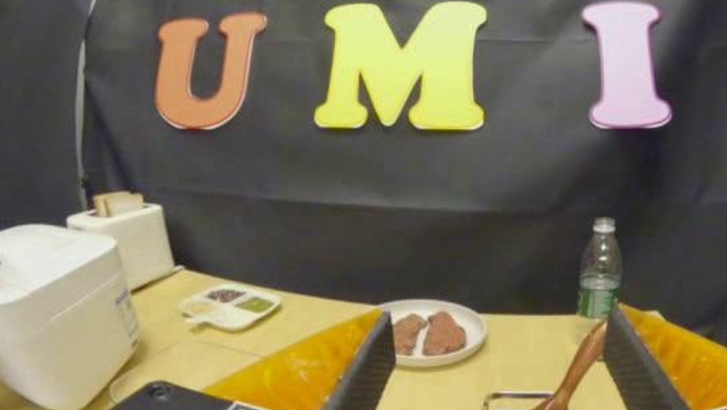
What's the z-distance of the spot at pixel (645, 71) from the camera, in centimetres? A rough figure will do. Write numbers in words. -> sixty-four centimetres
please estimate depth for the spot at pixel (182, 23)
(in centimetres) A rough figure will do. Write numbers in words. -> eighty-eight centimetres
How far into the scene is the small divided tray seen at (231, 306), counting from the camera, in centimetres? A rough figure will do. Write numbers in words. -> seventy-three centimetres
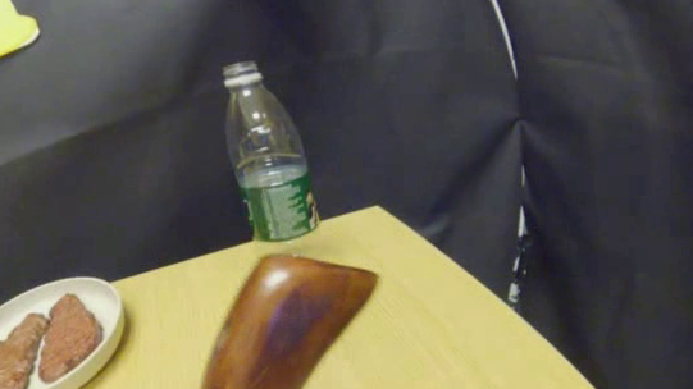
What's the z-distance of the white plate seen at (37, 344) from the camera, in centimetres? A rough figure will do. Write numbers in words. -> twenty-eight centimetres
please estimate depth for the spot at pixel (378, 200)
(in centimetres) A rough figure will do. Write numbers in words. -> sixty-six centimetres
How far into the scene is the spot at pixel (329, 129), counting from the camera, in centimetres? A rough figure will do. Write numbers in words. -> fifty-nine centimetres
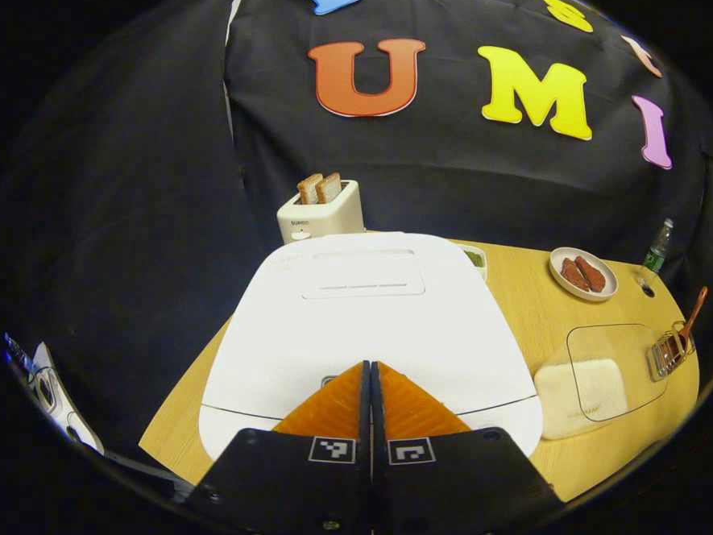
What's the z-distance of the spot at pixel (532, 166) from the camera, in centimetres? A rough figure will do. Write numbers in words. -> forty-nine centimetres
please estimate depth for the spot at pixel (241, 232)
(in centimetres) A rough figure will do. Write numbers in words. -> seventy-three centimetres
How far into the scene is the spot at pixel (267, 412), counting from the camera, in centimetres? A rough figure will do. Write numbers in words. -> fourteen centimetres
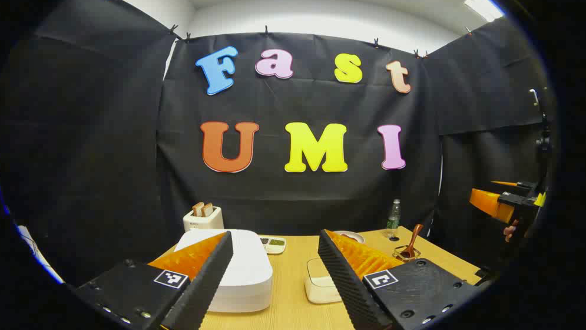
What's the z-distance of the white container seen at (321, 284) from the camera, in centimetres? A rough figure will do. Write numbers in words. -> forty-five centimetres
please estimate depth for the spot at pixel (285, 88)
(in centimetres) A rough figure will do. Write numbers in words. -> ninety centimetres
How far into the scene is the spot at pixel (167, 43), counting from the camera, in centimetres? A rough figure will do. Write numbers in words. -> sixty-nine centimetres
